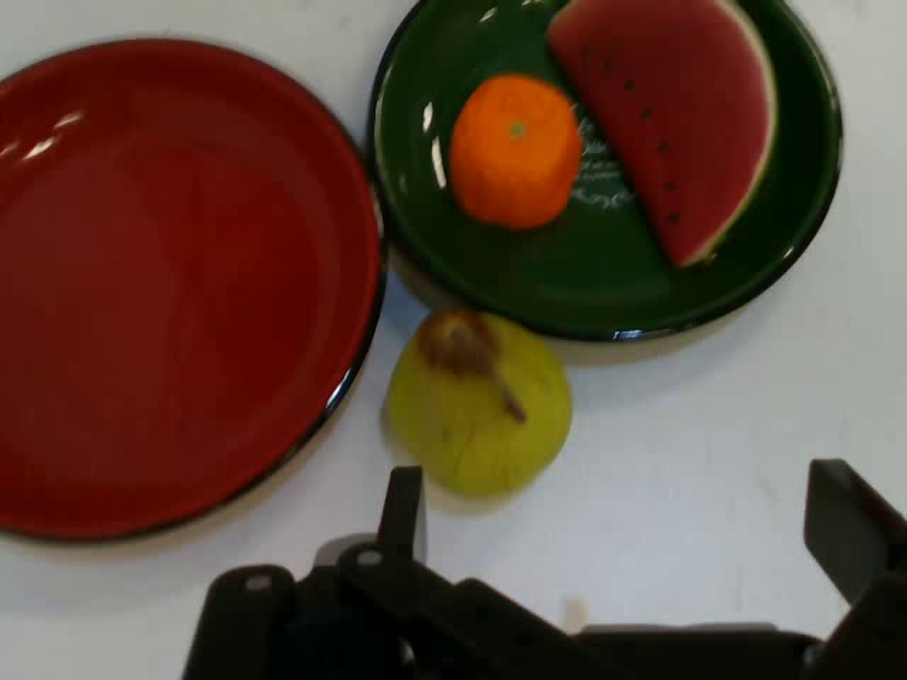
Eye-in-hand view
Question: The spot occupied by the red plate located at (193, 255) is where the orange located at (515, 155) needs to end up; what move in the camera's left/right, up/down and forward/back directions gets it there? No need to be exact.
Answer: 16 centimetres to the left, 4 centimetres down and 3 centimetres forward

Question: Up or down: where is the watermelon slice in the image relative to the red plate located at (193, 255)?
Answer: up

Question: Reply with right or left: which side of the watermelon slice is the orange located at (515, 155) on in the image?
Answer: left

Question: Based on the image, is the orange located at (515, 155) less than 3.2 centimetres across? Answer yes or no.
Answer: no

